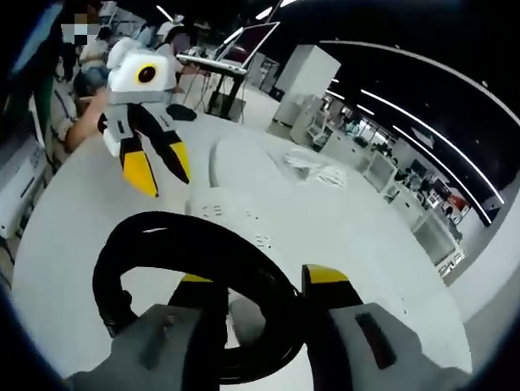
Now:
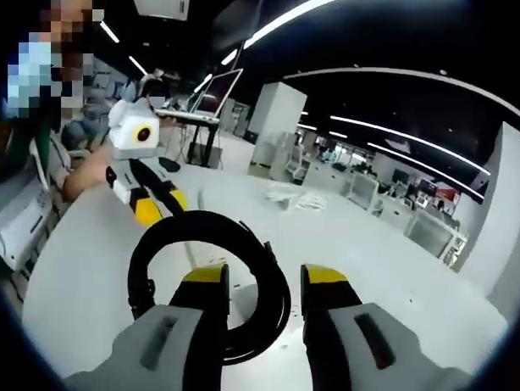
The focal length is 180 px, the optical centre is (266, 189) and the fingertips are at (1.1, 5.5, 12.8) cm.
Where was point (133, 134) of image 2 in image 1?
[133, 74]
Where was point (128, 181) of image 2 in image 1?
[120, 129]
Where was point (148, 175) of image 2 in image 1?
[149, 124]
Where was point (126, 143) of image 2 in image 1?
[124, 85]
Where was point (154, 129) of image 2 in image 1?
[161, 69]
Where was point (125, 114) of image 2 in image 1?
[128, 52]
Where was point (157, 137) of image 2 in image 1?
[166, 80]
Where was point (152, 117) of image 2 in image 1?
[160, 56]
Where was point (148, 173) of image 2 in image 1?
[149, 121]
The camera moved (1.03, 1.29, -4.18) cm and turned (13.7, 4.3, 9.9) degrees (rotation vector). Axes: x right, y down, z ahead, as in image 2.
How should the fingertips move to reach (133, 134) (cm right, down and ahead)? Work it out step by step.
Same point in image 1: (133, 74)
Lens distortion: too large to triangulate
Depth by eye ≈ 18.3 cm
Right of the camera ≈ -17.6 cm
Down from the camera ≈ -7.3 cm
From the fingertips = (right, down, depth) − fingertips = (-17.6, -7.3, 18.3) − (1.1, 5.5, 12.8) = (-18.7, -12.8, 5.5) cm
If I closed now, would that point be between the fingertips? no
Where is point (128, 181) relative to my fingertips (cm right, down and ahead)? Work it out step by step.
Same point in image 1: (120, 129)
Lens distortion: too large to triangulate
Depth by eye ≈ 17.6 cm
Right of the camera ≈ -17.2 cm
Down from the camera ≈ -1.0 cm
From the fingertips = (right, down, depth) − fingertips = (-17.2, -1.0, 17.6) − (1.1, 5.5, 12.8) = (-18.3, -6.5, 4.8) cm
If I closed now, would that point be between the fingertips? no
